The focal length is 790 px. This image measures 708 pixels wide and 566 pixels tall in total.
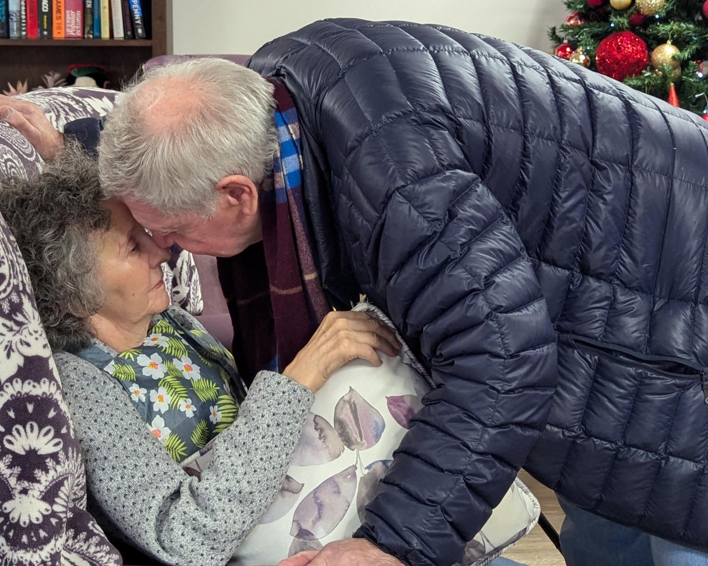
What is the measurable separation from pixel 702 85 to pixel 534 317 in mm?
2065

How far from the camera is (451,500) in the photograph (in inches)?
41.1

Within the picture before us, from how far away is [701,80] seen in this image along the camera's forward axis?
8.98 ft

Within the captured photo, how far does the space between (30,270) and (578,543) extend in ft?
3.92

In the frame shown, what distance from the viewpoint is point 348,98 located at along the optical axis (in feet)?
3.53

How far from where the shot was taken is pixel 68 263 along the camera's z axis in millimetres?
1189

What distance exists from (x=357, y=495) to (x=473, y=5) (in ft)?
9.61

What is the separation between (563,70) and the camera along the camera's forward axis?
123 cm

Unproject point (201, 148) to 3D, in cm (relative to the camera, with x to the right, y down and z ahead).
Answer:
(-21, -19, 110)

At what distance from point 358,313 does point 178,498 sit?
38 cm

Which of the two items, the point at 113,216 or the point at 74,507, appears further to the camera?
the point at 113,216

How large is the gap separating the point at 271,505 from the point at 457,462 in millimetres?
288

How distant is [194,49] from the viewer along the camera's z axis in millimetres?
3425

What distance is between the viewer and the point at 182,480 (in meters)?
1.10

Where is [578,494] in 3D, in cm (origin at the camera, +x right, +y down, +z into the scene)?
(37, 34, 129)

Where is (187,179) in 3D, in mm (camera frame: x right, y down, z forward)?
(-235, -147, 1116)

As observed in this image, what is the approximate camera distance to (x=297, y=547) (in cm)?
112

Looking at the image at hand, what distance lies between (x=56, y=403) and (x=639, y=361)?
2.78 ft

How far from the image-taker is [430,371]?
120 cm
